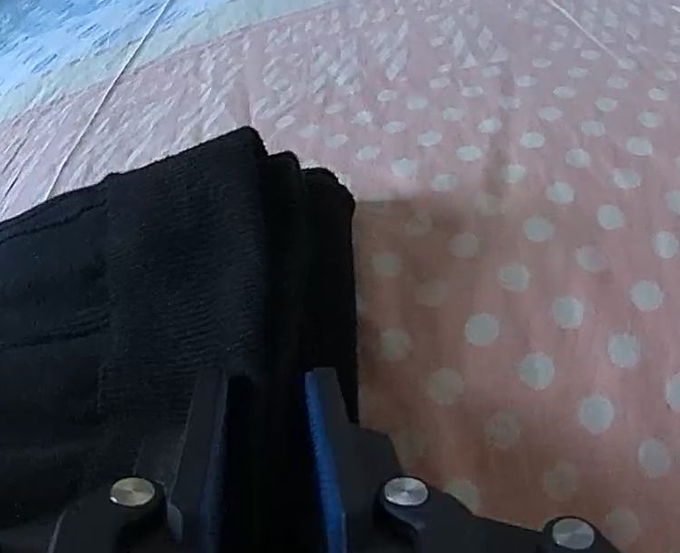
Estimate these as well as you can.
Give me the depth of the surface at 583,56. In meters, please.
The depth is 0.228 m.
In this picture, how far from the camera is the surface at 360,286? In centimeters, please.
17.5 cm.
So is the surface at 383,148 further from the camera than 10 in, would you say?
No
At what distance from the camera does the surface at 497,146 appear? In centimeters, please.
It's roughly 20.0 cm from the lens.
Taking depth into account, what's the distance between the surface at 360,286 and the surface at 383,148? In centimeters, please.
Around 7.1 cm.
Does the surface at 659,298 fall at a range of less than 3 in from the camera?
No
